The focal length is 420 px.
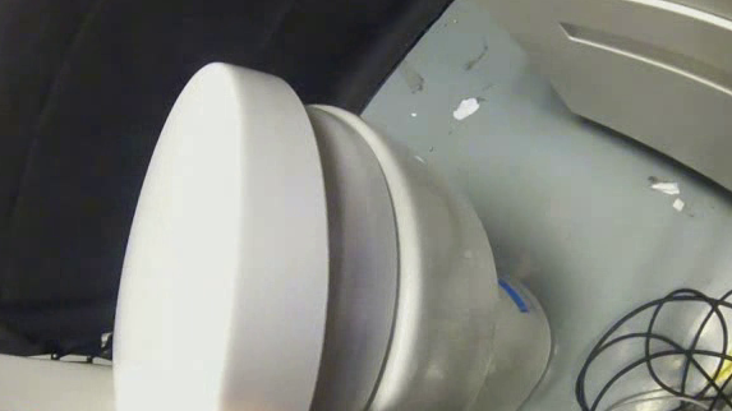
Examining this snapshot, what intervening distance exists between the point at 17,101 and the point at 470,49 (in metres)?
0.978

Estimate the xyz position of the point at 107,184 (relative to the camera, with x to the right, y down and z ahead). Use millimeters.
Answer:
(-581, -75, 827)

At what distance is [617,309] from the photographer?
44.3cm

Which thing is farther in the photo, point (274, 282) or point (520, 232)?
point (520, 232)

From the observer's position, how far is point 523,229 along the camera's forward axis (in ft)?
1.930

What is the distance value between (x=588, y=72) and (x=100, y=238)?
1.055 meters

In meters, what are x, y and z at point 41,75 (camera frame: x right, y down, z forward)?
(-0.623, -0.333, 0.612)

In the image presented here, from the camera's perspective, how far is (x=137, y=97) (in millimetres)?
761

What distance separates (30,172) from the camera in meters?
0.699

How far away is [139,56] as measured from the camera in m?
0.713

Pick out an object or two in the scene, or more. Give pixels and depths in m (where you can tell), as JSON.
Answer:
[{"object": "grey floor", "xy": [587, 209], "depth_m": 0.539}, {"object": "grey panelled door", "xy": [638, 18]}, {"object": "bowl", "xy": [427, 299]}]

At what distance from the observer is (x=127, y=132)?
789mm

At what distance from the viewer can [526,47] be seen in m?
0.414

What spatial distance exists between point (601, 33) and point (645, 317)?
1.210 ft

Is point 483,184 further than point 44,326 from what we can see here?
No

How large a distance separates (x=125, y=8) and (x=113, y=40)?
0.081 m

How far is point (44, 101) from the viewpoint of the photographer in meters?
0.643

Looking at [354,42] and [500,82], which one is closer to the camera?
[500,82]
